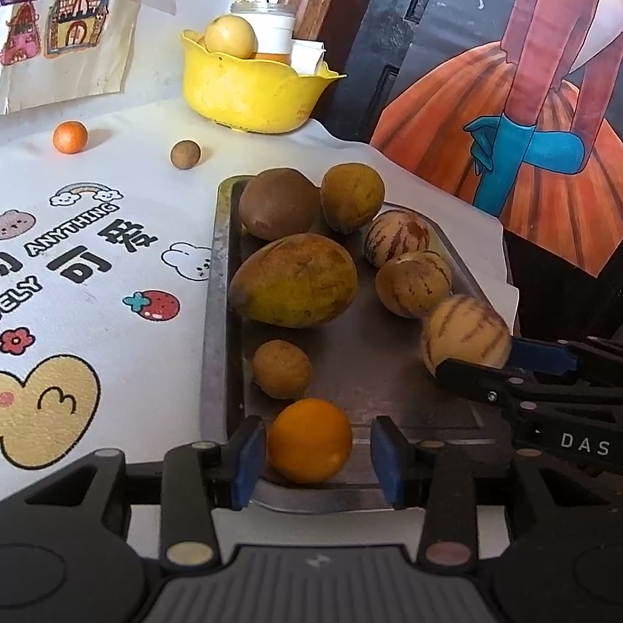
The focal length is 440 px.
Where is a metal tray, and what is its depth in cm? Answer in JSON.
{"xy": [220, 359], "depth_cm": 19.7}
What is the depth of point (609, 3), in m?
0.531
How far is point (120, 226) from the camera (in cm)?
27.3
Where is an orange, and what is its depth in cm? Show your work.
Pixel: (309, 440)
Edges: (309, 397), (309, 484)
Apparent size = 484 − 397 = 87 px
True size ≈ 3.4 cm
Depth = focal length × true size / apparent size = 440 × 3.4 / 87 = 17.2 cm
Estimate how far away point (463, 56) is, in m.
0.683
